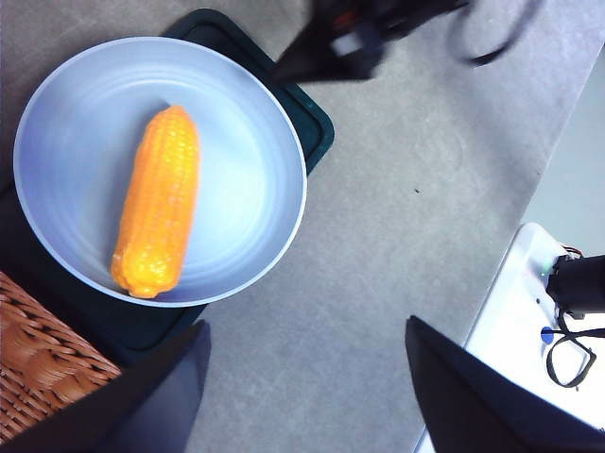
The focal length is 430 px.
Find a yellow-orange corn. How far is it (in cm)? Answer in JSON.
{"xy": [159, 212], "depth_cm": 28.3}
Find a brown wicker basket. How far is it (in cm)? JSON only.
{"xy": [38, 359], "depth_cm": 25.5}
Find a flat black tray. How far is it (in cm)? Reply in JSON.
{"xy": [312, 124], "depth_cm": 40.2}
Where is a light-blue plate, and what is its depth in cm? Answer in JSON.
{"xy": [247, 142], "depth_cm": 36.9}
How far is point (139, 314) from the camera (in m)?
0.314
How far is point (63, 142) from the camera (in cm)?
30.6
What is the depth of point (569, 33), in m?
0.602
